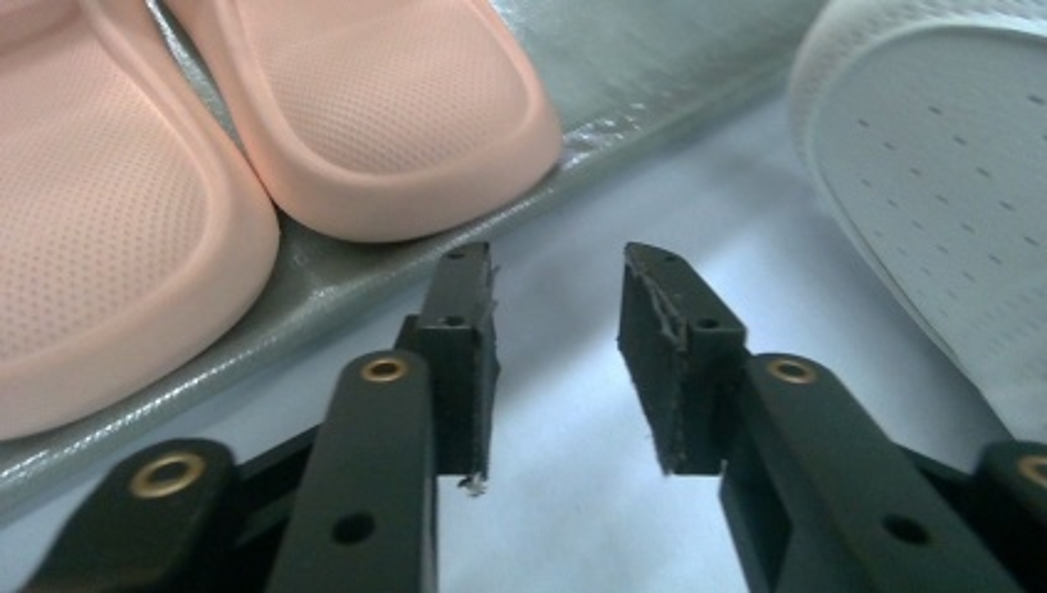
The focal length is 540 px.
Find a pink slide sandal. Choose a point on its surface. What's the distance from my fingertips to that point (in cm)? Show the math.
Where the fingertips would meet: pixel (571, 306), depth ≈ 11.2 cm
Pink slide sandal: pixel (398, 127), depth ≈ 13.7 cm
Ahead = object depth − fingertip depth = 13.7 − 11.2 = 2.5 cm
Right of the fingertips ≈ -4.2 cm
Down from the fingertips ≈ -4.5 cm
Distance = √(ahead² + right² + down²) = √(2.5² + (-4.2)² + (-4.5)²) = 6.6 cm
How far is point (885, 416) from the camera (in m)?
0.14
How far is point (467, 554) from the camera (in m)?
0.12
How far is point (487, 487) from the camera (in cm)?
12.6
